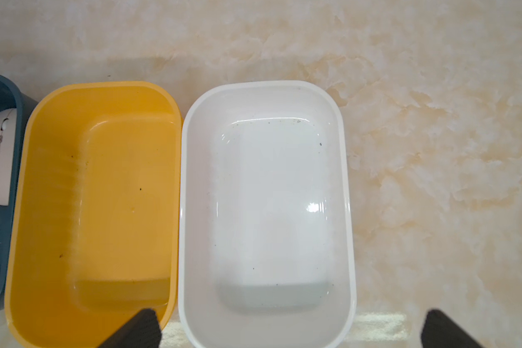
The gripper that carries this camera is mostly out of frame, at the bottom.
How far forward of the tool tip is the yellow box near (19, 234), along the tool axis? I need it in m. Reply in plain English. About 0.15 m, forward only.
Identify whether the yellow box near (19, 234) is left or right of the gripper in the image. Reply in plain English. That's left.
